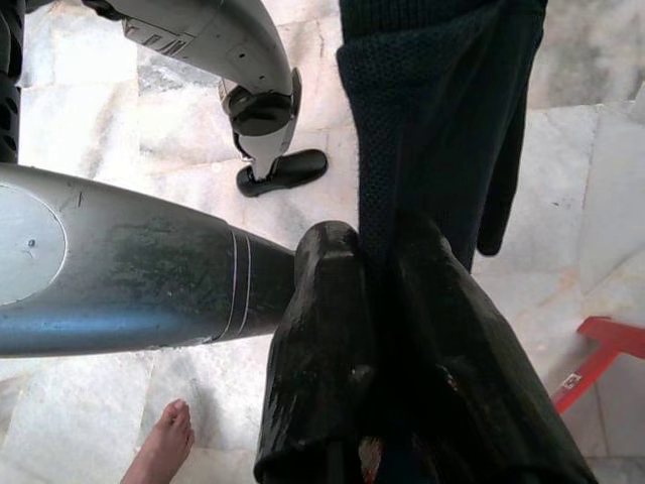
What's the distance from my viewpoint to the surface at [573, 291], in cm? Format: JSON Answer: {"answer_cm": 68.5}
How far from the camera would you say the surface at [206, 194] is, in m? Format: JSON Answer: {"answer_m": 0.820}
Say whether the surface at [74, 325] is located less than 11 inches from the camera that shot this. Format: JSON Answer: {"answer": true}
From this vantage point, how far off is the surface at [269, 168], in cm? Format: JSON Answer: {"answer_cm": 68.1}
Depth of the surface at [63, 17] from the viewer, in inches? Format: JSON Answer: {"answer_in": 38.8}
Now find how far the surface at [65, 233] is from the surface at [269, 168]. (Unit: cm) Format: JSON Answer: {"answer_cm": 53.9}
